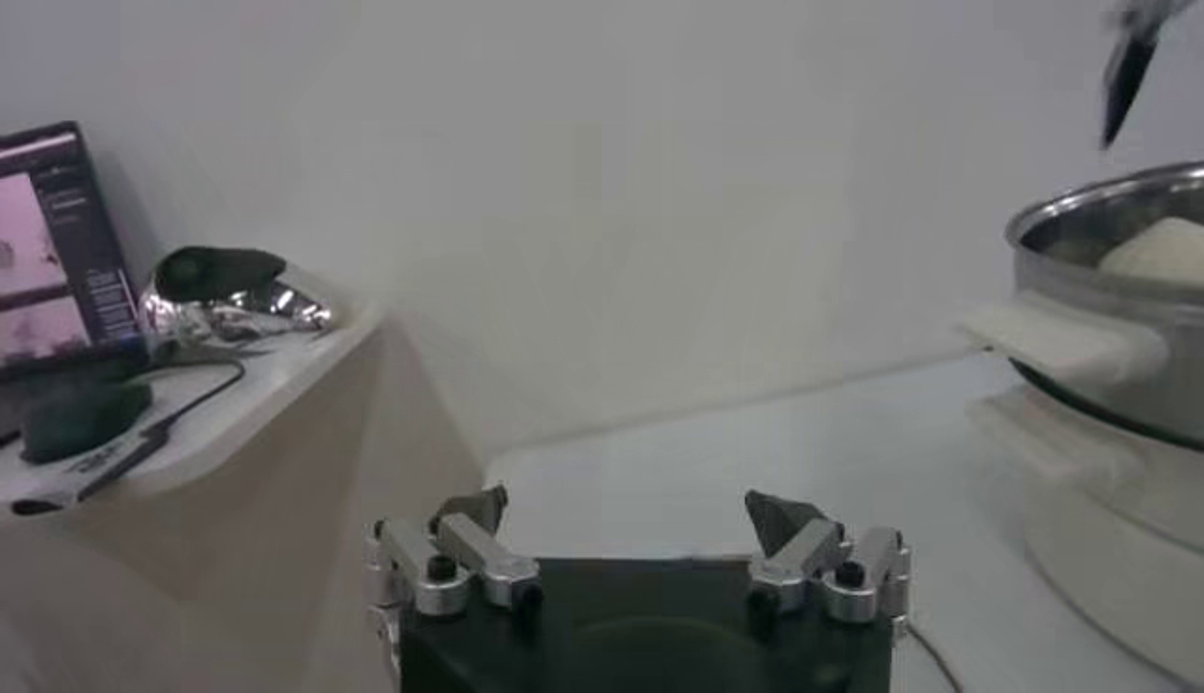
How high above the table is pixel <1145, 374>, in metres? 0.182 m
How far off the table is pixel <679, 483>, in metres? 0.000 m
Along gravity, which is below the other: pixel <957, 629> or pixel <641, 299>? Pixel <957, 629>
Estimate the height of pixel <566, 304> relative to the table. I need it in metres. 0.156 m
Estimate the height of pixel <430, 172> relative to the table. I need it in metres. 0.326 m
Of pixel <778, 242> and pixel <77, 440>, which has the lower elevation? Pixel <778, 242>
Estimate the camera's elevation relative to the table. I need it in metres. 0.341 m
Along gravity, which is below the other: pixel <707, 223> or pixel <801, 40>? Pixel <707, 223>
